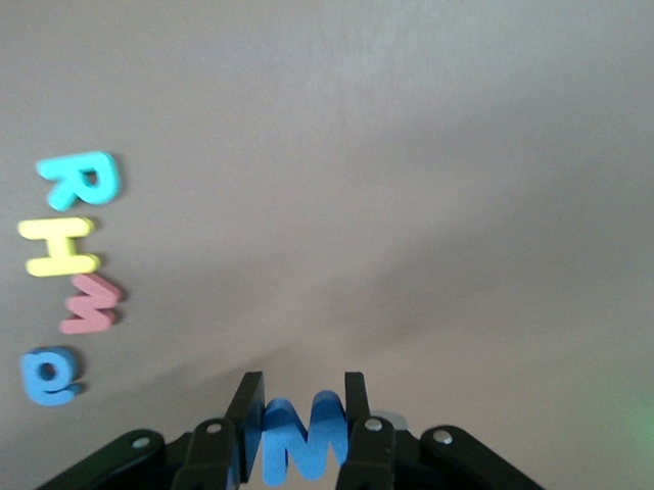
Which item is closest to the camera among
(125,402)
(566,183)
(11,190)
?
(11,190)

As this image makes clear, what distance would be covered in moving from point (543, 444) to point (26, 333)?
0.364 m

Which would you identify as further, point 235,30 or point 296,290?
point 296,290

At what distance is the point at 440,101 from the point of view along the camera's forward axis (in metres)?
0.236

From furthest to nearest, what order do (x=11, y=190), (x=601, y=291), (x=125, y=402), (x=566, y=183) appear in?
(x=601, y=291)
(x=566, y=183)
(x=125, y=402)
(x=11, y=190)

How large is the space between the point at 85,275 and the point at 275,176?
0.118 m

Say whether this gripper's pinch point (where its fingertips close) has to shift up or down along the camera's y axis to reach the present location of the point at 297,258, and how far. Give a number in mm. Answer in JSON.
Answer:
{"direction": "up", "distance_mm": 52}

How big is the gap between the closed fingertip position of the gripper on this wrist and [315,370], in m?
0.096

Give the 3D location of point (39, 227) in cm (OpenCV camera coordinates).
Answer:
(-15.3, -1.0, 20.6)

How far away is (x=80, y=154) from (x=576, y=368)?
360 mm

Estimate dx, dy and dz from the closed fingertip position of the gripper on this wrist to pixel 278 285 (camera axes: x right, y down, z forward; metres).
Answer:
(-0.020, -0.036, 0.078)

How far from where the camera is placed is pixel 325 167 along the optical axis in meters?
0.232

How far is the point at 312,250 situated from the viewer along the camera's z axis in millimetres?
241

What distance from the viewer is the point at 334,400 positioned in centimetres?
15.0

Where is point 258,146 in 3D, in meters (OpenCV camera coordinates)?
(-0.040, -0.057, 0.223)

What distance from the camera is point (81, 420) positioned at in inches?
9.34

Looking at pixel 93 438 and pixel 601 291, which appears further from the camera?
pixel 601 291

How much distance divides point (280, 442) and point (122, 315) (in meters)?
0.133

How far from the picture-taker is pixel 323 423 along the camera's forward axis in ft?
0.483

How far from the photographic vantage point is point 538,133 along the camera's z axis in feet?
0.825

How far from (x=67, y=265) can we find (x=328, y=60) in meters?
0.182

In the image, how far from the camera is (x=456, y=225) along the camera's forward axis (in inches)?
10.01

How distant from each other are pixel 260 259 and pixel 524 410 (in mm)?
229

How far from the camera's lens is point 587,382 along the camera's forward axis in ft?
0.986

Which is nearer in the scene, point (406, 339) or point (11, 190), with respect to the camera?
point (11, 190)

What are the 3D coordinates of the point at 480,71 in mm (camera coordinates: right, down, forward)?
(91, -106, 237)

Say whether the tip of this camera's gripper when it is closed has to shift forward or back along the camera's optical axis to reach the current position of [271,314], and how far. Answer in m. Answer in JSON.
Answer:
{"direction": "forward", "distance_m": 0.081}
